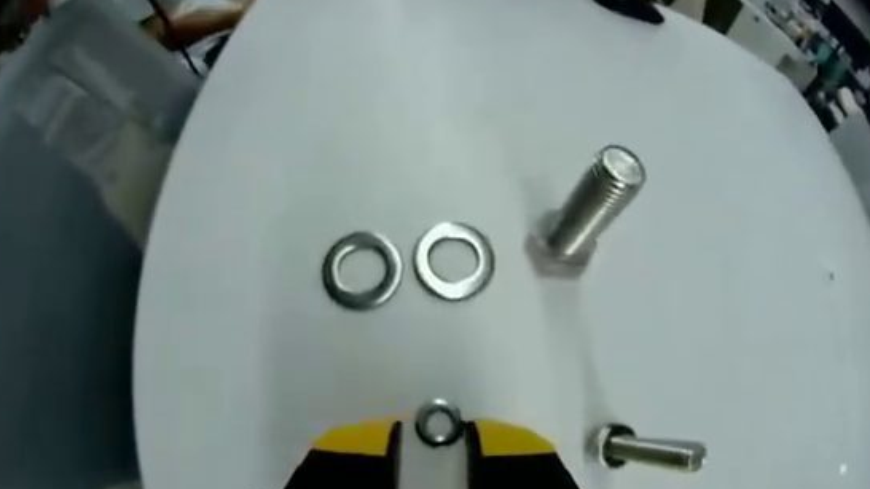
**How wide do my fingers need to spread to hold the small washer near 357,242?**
35 mm

